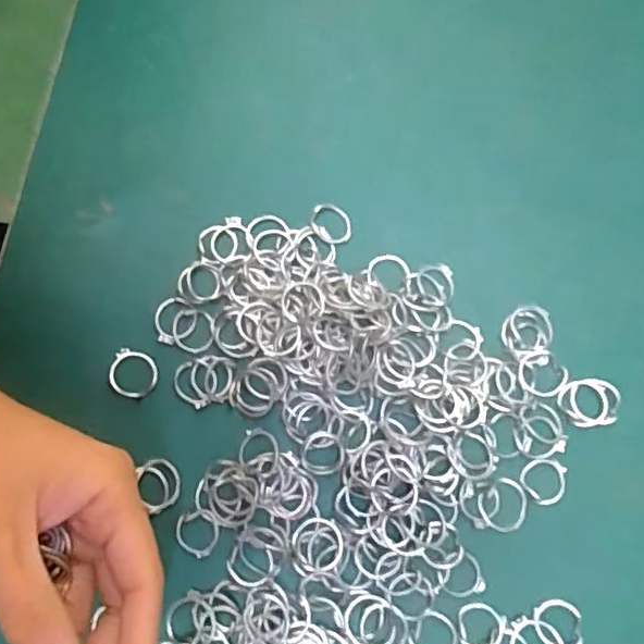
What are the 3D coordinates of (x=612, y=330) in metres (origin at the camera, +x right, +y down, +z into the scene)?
(0.135, 0.002, 0.329)

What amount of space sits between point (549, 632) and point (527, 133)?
23.2 cm

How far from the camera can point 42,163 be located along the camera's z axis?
30.5 cm

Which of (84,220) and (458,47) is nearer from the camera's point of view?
(84,220)

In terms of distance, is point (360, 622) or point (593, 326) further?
point (593, 326)

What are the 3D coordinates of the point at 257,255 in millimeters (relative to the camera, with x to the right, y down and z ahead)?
(-32, -33, 309)

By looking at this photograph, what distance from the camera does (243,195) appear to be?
0.317 m

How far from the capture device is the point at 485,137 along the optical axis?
1.108 feet

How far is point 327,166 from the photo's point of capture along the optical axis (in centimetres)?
32.2

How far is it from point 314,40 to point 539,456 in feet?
0.761

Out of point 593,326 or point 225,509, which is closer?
point 225,509

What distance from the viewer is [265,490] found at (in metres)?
0.290

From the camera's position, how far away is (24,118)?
1079mm

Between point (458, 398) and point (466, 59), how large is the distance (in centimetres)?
17.5

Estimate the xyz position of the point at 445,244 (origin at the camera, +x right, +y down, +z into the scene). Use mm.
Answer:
(59, -39, 325)

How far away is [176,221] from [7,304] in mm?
90

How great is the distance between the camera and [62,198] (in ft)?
0.997

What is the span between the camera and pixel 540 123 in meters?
0.343

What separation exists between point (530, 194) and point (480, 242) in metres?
0.037

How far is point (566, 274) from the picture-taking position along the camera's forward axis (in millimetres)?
332

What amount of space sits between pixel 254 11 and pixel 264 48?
0.022 metres
